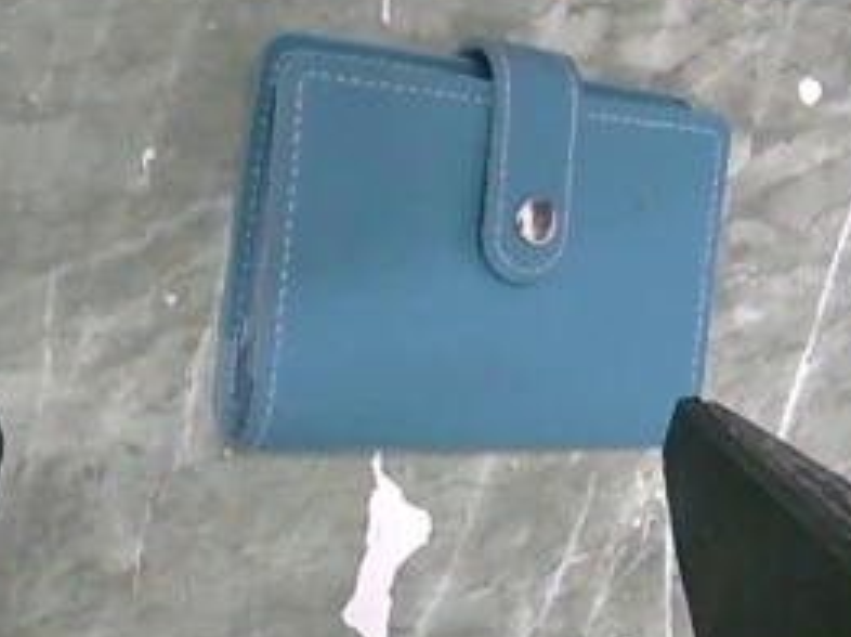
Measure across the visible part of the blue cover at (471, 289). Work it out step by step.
Physical size ≈ 7.8 cm
Endpoints: (464, 447), (483, 48)
Size in pixels = √((483 − 464)² + (447 − 48)²) = 399 px
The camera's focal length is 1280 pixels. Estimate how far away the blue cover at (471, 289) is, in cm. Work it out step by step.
Depth = focal length × physical size ÷ size in pixels = 1280 × 7.8 ÷ 399 = 25.0 cm
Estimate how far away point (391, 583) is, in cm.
26.9
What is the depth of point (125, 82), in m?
0.228
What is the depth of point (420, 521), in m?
0.271
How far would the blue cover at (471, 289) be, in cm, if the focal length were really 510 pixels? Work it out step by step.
Depth = focal length × physical size ÷ size in pixels = 510 × 7.8 ÷ 399 = 10.0 cm
